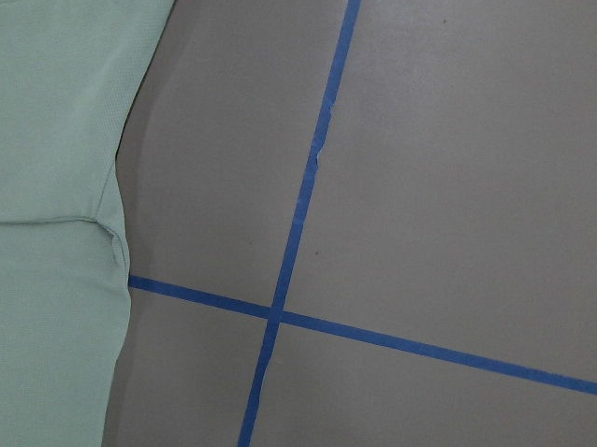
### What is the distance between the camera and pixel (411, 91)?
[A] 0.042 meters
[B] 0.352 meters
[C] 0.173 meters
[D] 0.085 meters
[B]

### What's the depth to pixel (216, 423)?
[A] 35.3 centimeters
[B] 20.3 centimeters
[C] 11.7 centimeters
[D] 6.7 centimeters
[A]

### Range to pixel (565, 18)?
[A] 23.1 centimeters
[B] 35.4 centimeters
[B]

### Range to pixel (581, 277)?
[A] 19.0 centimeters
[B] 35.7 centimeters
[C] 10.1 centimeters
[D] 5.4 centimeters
[B]

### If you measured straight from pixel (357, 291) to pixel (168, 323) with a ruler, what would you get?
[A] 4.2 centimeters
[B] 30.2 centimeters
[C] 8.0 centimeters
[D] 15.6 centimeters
[D]

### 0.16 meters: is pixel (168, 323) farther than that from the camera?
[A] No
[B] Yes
[B]

